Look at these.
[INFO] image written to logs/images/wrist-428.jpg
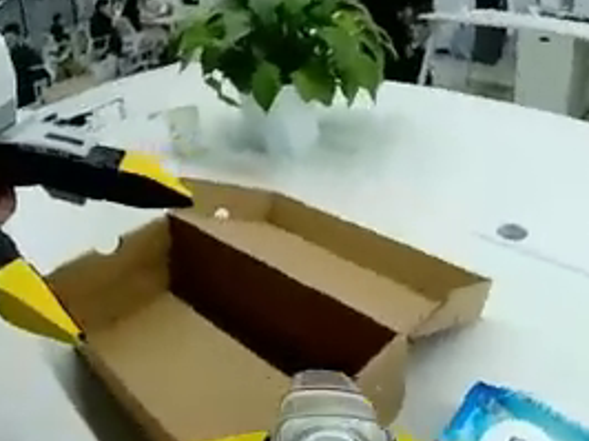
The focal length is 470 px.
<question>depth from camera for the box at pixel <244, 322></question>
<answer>432 millimetres</answer>
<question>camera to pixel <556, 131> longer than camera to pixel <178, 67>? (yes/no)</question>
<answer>No</answer>
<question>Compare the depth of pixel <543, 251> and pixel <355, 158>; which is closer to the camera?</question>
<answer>Pixel <543, 251></answer>
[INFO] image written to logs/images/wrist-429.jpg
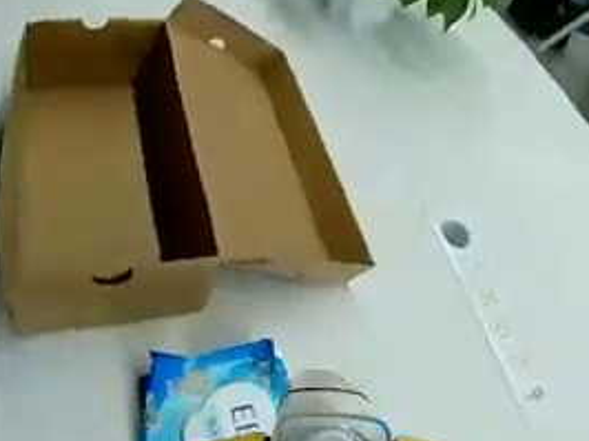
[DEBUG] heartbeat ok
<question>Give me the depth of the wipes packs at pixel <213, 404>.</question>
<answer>314 millimetres</answer>
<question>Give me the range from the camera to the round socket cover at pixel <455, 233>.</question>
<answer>540 millimetres</answer>
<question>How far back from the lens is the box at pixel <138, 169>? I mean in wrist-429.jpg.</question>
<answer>441 millimetres</answer>
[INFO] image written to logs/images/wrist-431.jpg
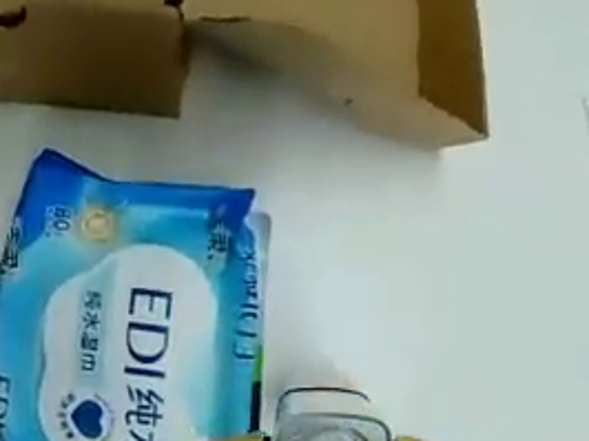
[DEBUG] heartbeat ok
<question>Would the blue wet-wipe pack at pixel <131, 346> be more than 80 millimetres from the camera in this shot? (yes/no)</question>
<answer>Yes</answer>
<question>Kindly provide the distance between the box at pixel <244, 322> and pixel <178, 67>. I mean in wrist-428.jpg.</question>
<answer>1612 millimetres</answer>
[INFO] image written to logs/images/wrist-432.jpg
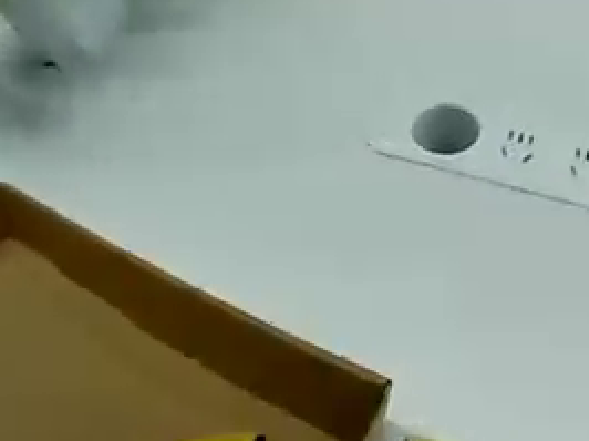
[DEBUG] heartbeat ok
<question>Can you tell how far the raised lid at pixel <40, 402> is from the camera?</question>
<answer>185 millimetres</answer>
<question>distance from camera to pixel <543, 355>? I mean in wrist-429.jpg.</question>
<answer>479 millimetres</answer>
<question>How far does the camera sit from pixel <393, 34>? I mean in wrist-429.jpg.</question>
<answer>781 millimetres</answer>
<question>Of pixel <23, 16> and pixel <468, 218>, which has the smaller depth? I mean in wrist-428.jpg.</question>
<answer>Pixel <468, 218></answer>
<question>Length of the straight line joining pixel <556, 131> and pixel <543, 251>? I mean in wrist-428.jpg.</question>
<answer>489 millimetres</answer>
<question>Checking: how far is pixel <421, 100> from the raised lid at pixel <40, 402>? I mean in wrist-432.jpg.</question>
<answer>281 millimetres</answer>
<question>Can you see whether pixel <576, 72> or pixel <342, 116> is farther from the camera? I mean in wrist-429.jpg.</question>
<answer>Pixel <576, 72></answer>
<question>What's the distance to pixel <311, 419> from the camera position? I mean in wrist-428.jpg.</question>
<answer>108 millimetres</answer>
